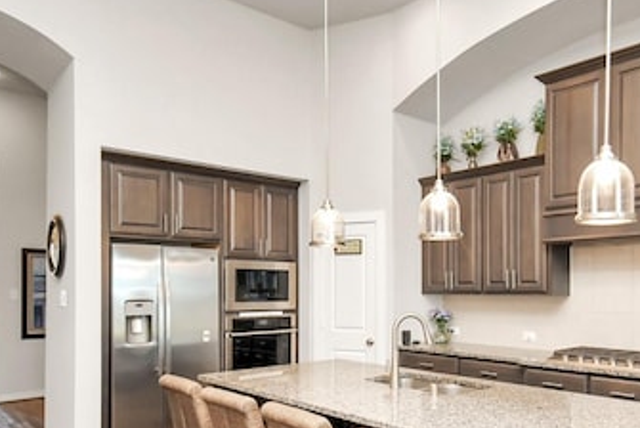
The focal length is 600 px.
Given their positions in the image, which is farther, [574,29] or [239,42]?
[239,42]

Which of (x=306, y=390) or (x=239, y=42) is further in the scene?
(x=239, y=42)

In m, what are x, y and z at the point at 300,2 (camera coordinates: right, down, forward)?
(-0.13, -1.82, 5.59)

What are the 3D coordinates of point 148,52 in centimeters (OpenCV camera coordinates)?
(-131, -124, 515)

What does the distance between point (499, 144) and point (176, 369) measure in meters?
3.31

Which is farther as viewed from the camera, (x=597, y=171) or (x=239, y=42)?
(x=239, y=42)

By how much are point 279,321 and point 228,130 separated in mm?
1814

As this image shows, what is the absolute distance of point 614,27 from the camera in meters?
4.40

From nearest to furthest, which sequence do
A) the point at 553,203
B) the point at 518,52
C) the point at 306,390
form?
the point at 306,390, the point at 553,203, the point at 518,52

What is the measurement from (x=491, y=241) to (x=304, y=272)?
2.00m

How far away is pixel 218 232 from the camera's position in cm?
550

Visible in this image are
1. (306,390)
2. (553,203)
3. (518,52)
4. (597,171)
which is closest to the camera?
(597,171)

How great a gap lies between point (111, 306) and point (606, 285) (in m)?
3.78

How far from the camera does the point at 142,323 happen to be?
4959mm

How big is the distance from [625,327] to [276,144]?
3.45 m

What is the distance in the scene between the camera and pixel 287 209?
19.6 feet

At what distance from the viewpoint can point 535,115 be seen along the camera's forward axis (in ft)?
15.2

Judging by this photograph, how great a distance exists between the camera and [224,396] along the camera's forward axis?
101 inches

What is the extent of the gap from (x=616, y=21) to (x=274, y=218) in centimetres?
335

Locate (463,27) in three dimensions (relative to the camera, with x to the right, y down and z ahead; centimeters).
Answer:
(117, -148, 490)

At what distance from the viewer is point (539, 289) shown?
14.1ft

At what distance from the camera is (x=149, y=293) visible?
16.5ft

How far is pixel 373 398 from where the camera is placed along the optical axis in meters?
2.56
